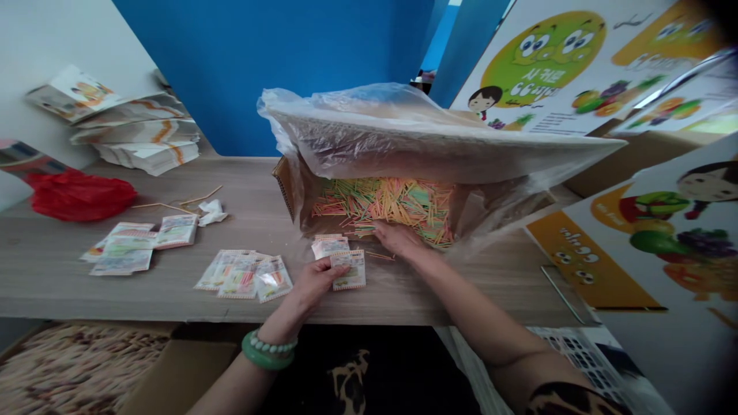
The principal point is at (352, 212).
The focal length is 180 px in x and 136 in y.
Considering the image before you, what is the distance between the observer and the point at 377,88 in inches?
10.19

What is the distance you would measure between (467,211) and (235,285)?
485 mm

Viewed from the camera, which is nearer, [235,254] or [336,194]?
[235,254]

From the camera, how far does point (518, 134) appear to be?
17.7 cm

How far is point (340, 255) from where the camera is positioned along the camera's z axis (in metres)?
0.321

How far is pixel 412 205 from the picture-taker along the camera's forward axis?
46.9 centimetres

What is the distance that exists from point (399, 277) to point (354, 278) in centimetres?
11.2

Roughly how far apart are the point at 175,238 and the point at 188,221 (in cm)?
5.7

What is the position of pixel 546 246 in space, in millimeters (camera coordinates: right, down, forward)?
(497, 116, 463)

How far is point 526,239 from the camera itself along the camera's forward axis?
1.651ft

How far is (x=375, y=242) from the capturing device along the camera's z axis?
43.1cm

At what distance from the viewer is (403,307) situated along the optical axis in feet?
1.140

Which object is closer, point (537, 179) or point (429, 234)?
point (537, 179)

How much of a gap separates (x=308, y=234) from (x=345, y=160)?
29.1 centimetres

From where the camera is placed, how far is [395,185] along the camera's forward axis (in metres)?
0.480

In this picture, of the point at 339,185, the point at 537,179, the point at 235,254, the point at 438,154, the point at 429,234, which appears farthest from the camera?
the point at 339,185

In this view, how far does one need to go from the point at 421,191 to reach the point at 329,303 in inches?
15.91

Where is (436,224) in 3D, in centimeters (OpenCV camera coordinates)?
(21.8, 4.2, 46.8)

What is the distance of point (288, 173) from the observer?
0.264 meters

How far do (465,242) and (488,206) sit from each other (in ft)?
0.332

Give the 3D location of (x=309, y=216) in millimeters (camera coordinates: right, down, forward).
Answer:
(-111, 14, 464)

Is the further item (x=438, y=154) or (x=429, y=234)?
(x=429, y=234)

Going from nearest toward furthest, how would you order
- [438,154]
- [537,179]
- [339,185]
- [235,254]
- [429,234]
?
[438,154] → [537,179] → [235,254] → [429,234] → [339,185]
